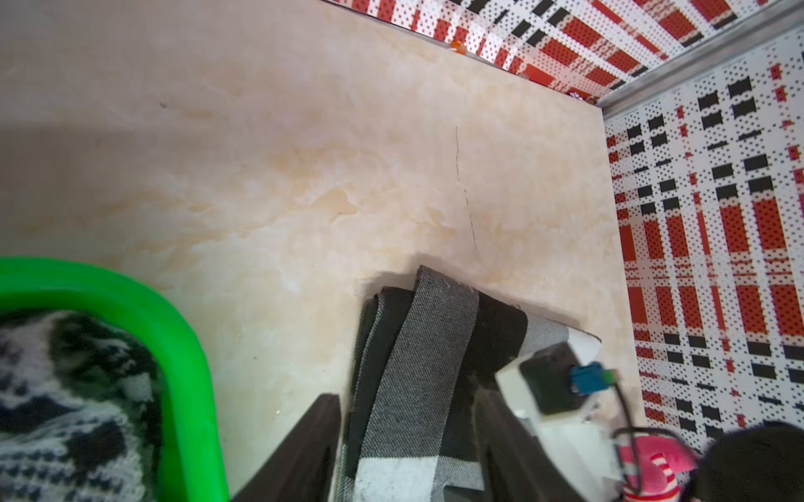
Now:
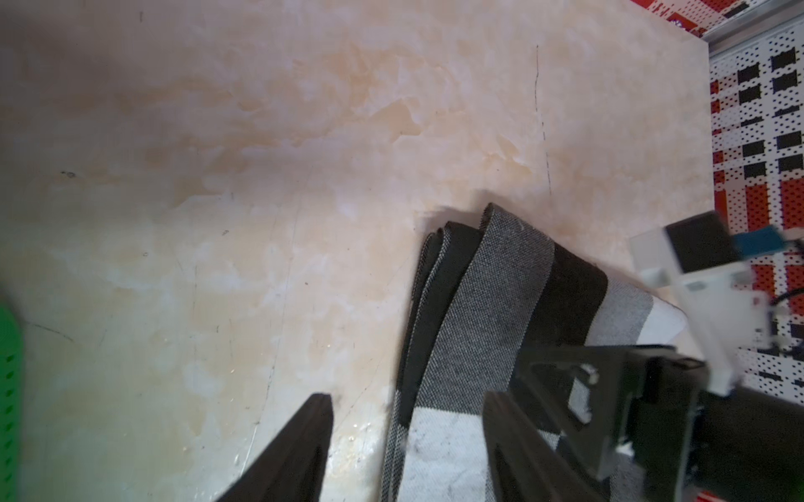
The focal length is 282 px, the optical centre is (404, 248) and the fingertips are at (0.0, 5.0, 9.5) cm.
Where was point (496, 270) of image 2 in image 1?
[427, 325]
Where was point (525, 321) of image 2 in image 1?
[456, 365]
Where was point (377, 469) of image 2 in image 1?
out of view
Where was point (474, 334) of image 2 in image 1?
[411, 383]
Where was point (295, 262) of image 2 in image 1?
[244, 340]
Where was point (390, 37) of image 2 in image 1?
[327, 135]
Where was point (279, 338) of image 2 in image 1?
[230, 412]
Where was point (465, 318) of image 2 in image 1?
[403, 371]
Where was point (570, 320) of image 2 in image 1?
[497, 357]
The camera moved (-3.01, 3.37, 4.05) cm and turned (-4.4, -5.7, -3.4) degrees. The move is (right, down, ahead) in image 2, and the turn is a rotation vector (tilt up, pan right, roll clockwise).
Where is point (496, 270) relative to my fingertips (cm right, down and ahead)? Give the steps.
Match in image 1: (427, 325)
Lens distortion: small
Corrected for the turn = (427, 325) rotated by (4.4, 5.7, 3.4) degrees = (451, 305)
Shift in x = 451 - 496 = -45 px
Pixels from centre = 451 - 404 = 47 px
Depth = (focal length × move right - pixels from centre × move ahead) / shift = (282 × (-3.01) - 47 × 4.05) / (-45) = (-848.82 - 190.35) / (-45) = -1039.17 / (-45) = 23.1 cm
Right of the camera = (x - centre x) × depth / focal length = (496 - 404) × 23.1 / 282 = 7.5 cm
Down from the camera = (y - centre y) × depth / focal length = (270 - 248) × 23.1 / 282 = 1.8 cm
From the fingertips = (right, down, depth) - fingertips = (7.5, 1.8, 23.1) - (0.0, 5.0, 9.5) = (7.5, -3.2, 13.6) cm
If I closed now, would that point be between the fingertips? no
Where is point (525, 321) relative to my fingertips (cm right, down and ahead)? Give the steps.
Match in image 1: (456, 365)
Lens distortion: small
Corrected for the turn = (456, 365) rotated by (4.4, 5.7, 3.4) degrees = (477, 346)
Shift in x = 477 - 525 = -48 px
Pixels from centre = 477 - 404 = 73 px
Depth = (focal length × move right - pixels from centre × move ahead) / shift = (282 × (-3.01) - 73 × 4.05) / (-48) = (-848.82 - 295.65) / (-48) = -1144.47 / (-48) = 23.8 cm
Right of the camera ≈ 10.2 cm
Down from the camera ≈ 5.8 cm
From the fingertips = (right, down, depth) - fingertips = (10.2, 5.8, 23.8) - (0.0, 5.0, 9.5) = (10.2, 0.8, 14.3) cm
If I closed now, would that point be between the fingertips? no
